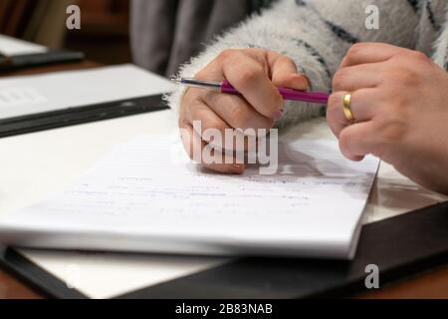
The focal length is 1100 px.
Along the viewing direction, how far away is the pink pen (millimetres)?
It's about 806 millimetres away.

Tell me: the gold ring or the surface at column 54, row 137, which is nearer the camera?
Looks like the gold ring.

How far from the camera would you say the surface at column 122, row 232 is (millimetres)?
Depth: 660 millimetres.

